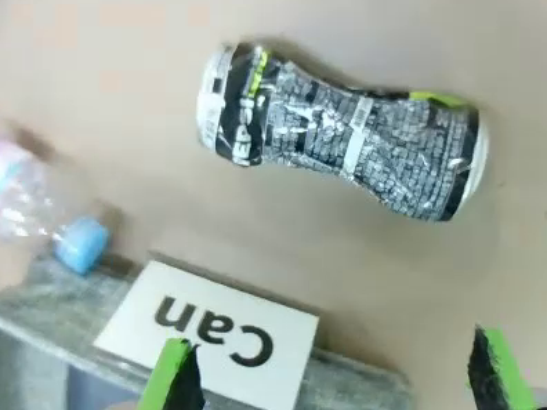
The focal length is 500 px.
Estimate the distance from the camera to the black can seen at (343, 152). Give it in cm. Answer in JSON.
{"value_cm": 22.8}
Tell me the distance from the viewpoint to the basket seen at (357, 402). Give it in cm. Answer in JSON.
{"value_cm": 26.3}
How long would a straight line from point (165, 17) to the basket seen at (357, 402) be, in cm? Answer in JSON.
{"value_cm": 23.9}
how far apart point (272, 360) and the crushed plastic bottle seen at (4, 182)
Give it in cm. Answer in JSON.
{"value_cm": 18.3}
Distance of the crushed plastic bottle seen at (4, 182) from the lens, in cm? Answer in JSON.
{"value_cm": 26.3}
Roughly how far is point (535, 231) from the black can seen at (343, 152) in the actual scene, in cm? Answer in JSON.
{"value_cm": 12.9}
